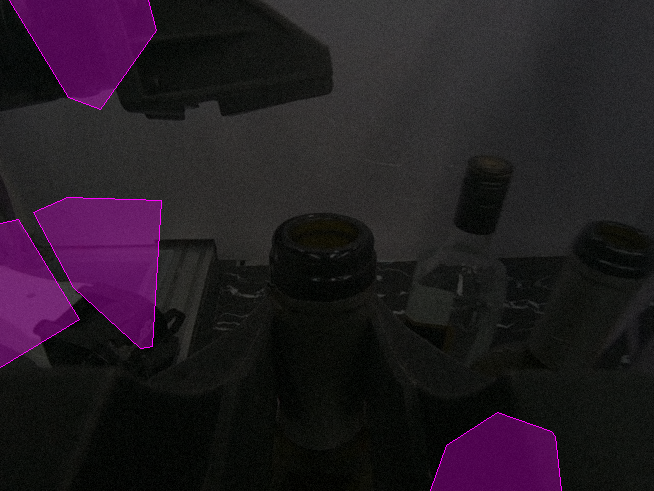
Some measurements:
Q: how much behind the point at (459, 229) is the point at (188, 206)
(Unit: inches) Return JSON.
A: {"answer_in": 13.4}
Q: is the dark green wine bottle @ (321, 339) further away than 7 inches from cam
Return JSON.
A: {"answer": false}
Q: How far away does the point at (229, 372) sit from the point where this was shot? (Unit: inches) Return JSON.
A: {"answer_in": 3.0}
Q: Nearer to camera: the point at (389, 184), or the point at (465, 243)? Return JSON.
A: {"answer": "point at (465, 243)"}
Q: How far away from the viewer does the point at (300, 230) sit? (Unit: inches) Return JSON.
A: {"answer_in": 4.7}
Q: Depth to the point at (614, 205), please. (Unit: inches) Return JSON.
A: {"answer_in": 26.9}
